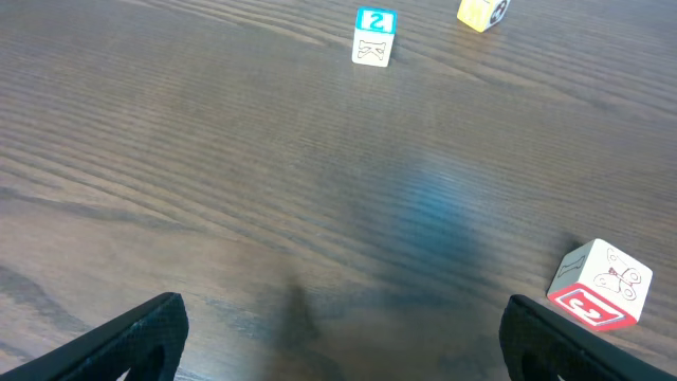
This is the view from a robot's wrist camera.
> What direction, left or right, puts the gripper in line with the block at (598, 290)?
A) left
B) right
B
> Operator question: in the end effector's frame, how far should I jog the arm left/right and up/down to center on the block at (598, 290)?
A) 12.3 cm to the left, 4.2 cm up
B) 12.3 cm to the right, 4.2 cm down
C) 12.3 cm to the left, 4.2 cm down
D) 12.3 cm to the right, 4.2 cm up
B
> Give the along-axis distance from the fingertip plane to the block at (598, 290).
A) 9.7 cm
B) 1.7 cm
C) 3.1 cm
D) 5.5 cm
D
